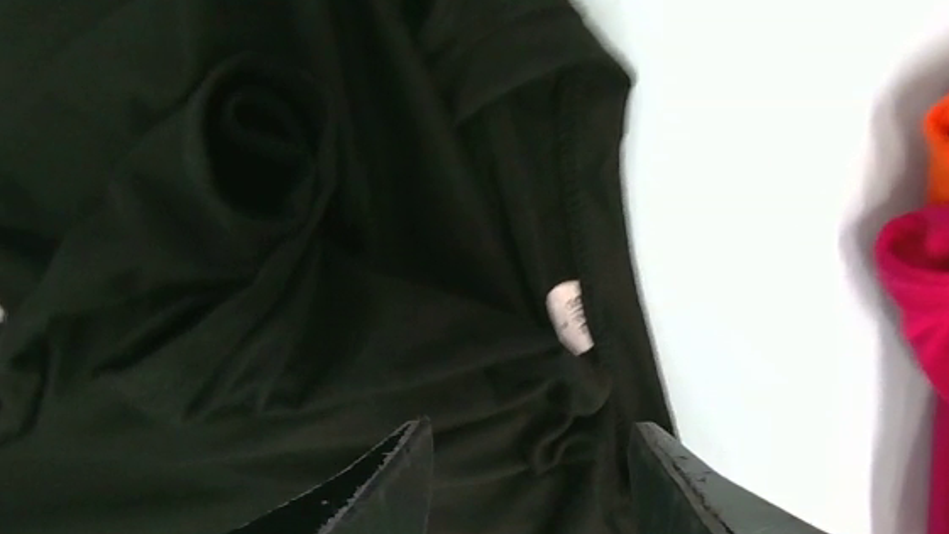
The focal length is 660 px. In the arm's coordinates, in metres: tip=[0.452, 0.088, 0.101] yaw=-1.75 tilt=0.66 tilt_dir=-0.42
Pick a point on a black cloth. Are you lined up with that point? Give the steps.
Black cloth: at (296, 183)
Going straight down, the gripper lands at: (498, 369)
Error right in the image: about -0.054 m
Error up in the image: about 0.056 m
Image right, in the arm's axes = (cos(yaw), sin(yaw)) = (cos(-1.75), sin(-1.75)) = (-0.178, -0.984)
Image up, in the arm's axes = (-sin(yaw), cos(yaw)) = (0.984, -0.178)
Move = error right * image right + error up * image up = -0.054 * (-0.178, -0.984) + 0.056 * (0.984, -0.178) = (0.065, 0.043) m
New position = tip + move = (0.452, 0.088) + (0.065, 0.043) = (0.517, 0.131) m
Length of the move = sqrt(0.065^2 + 0.043^2) = 0.078 m
Lined up (within 0.02 m)? 0.078 >= 0.02, so no
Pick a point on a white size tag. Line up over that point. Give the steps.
White size tag: at (564, 301)
Going straight down, the gripper lands at: (498, 369)
Error right in the image: about 0.024 m
Error up in the image: about 0.018 m
Image right, in the arm's axes = (cos(yaw), sin(yaw)) = (cos(-1.75), sin(-1.75)) = (-0.178, -0.984)
Image up, in the arm's axes = (-sin(yaw), cos(yaw)) = (0.984, -0.178)
Move = error right * image right + error up * image up = 0.024 * (-0.178, -0.984) + 0.018 * (0.984, -0.178) = (0.013, -0.027) m
New position = tip + move = (0.452, 0.088) + (0.013, -0.027) = (0.465, 0.061) m
Length of the move = sqrt(0.013^2 + (-0.027)^2) = 0.030 m
Lined up before moving (within 0.02 m)? 0.030 >= 0.02, so no
